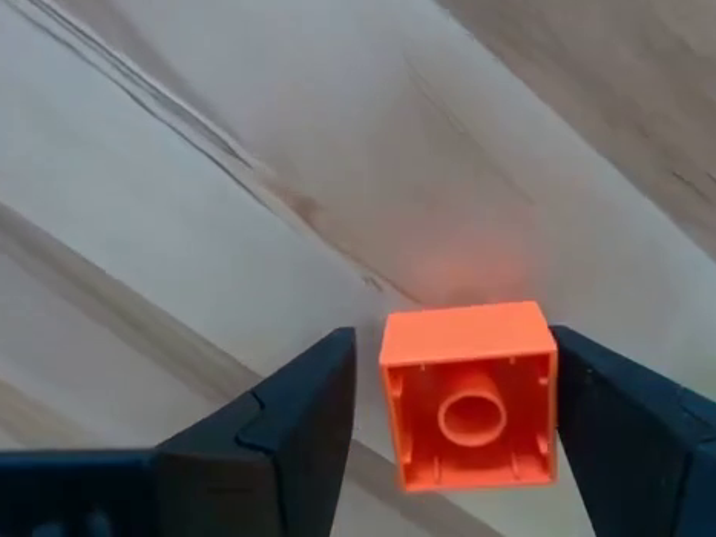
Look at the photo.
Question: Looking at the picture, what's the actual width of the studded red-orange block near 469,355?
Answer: 3.0 centimeters.

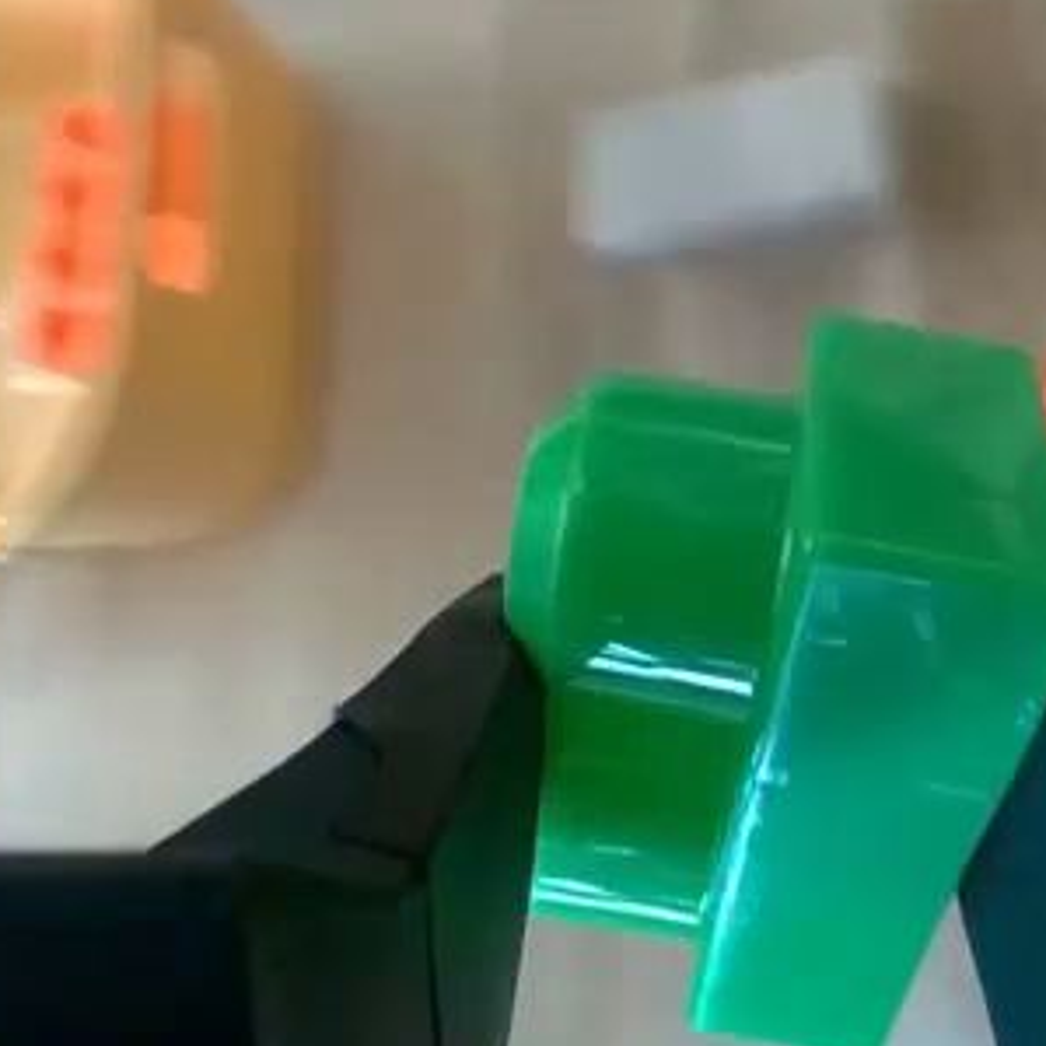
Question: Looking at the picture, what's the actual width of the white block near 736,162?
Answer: 3.1 centimeters.

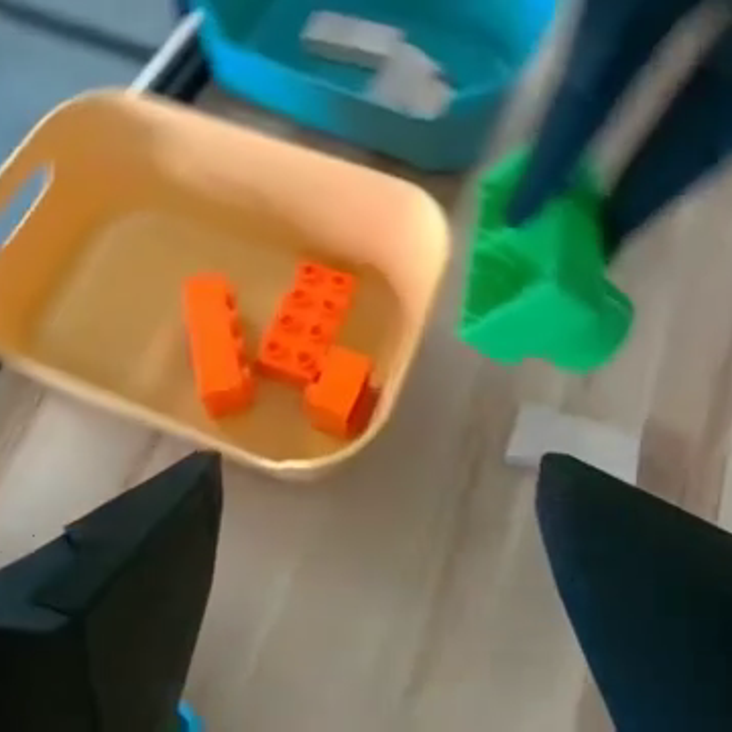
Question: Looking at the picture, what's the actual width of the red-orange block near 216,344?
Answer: 2.6 centimeters.

